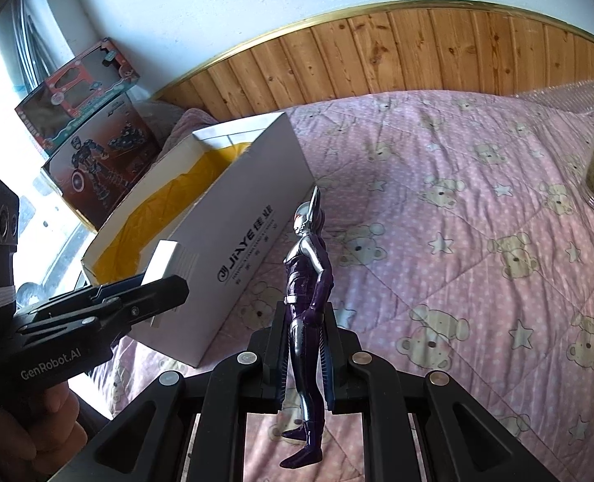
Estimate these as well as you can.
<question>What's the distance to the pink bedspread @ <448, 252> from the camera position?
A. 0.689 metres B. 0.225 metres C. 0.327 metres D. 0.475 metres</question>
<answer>B</answer>
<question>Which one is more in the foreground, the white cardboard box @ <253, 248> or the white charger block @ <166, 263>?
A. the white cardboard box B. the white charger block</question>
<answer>B</answer>
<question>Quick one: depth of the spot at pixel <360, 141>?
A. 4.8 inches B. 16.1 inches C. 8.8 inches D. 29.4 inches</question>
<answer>B</answer>
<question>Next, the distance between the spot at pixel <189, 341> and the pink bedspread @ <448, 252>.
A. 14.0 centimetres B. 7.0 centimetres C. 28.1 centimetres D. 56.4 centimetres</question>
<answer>C</answer>
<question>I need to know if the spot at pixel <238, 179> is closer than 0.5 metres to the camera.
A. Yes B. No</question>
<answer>A</answer>
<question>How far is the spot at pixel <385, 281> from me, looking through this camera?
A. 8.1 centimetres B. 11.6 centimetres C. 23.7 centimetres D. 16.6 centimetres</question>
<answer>C</answer>
